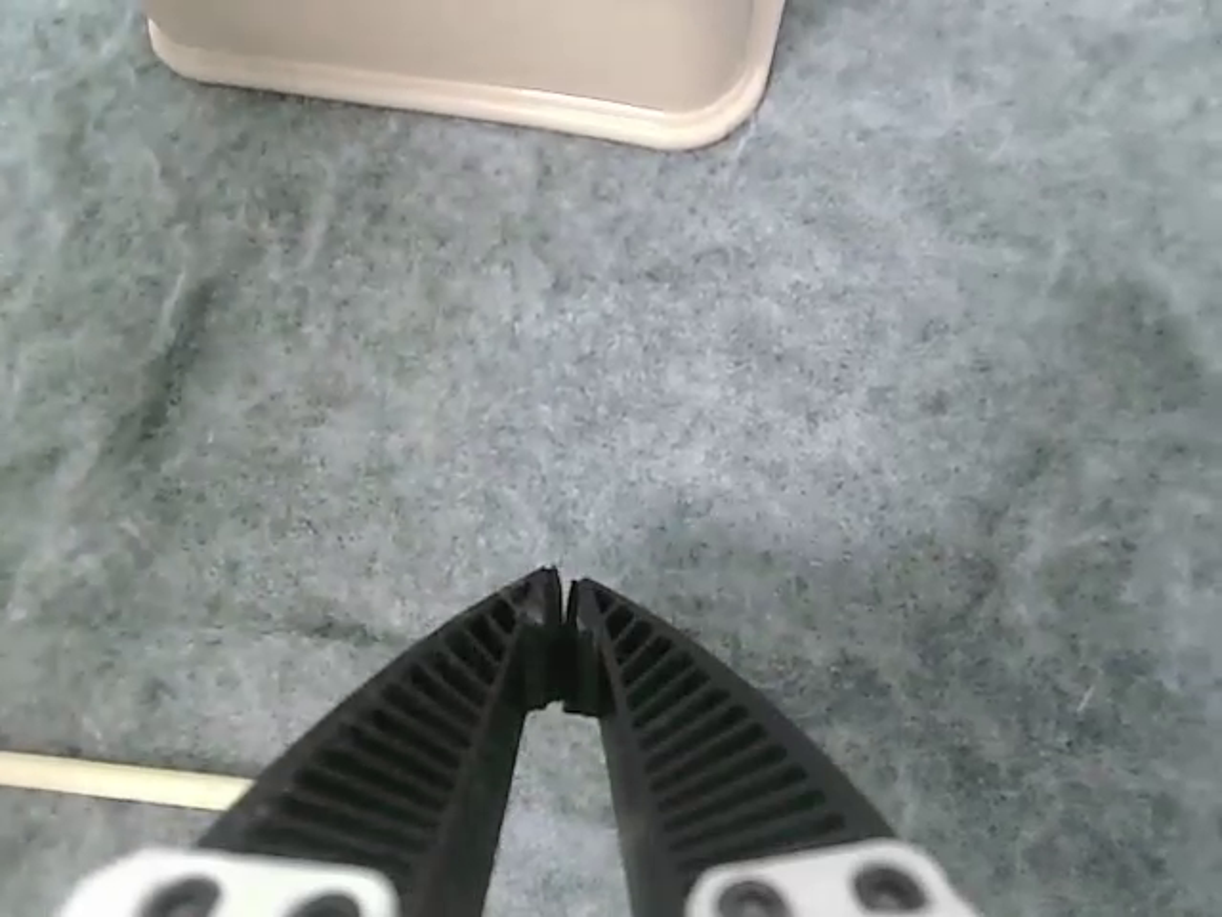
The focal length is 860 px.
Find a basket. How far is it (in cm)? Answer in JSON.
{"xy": [480, 58], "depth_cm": 17.5}
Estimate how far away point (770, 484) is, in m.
0.161
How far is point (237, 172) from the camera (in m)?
0.191
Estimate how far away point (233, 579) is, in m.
0.165
